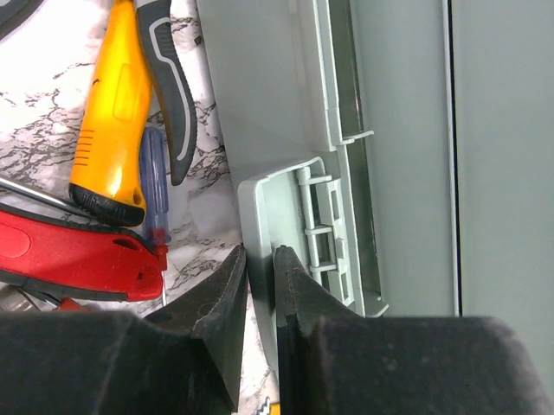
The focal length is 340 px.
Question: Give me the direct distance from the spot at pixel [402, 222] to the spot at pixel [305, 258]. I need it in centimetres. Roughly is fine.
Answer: 7 cm

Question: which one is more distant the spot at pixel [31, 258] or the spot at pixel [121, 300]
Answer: the spot at pixel [121, 300]

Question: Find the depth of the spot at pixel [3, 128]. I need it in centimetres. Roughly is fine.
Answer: 16 cm

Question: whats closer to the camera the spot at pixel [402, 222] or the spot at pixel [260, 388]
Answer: the spot at pixel [402, 222]

